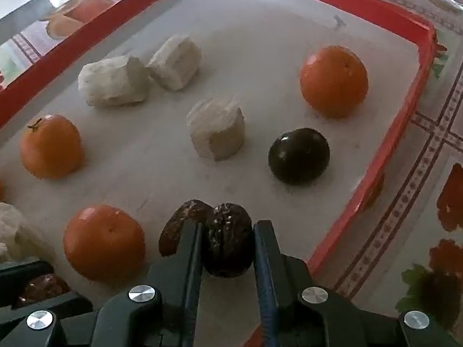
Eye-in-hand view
### quick one: does the orange at (334, 79) move right or left to get to the tray at (254, 18)?
left

### Which way, closer to the camera or farther from it, must the tray at (254, 18) be carried to arrive at the orange at (334, 79)?
closer

### Is the orange at (334, 79) narrower than a width of 20 millimeters? Write 1 for yes and 0 for no.
0

### On screen, must the orange at (334, 79) move down or up to reach the tray at (254, 18)?
up

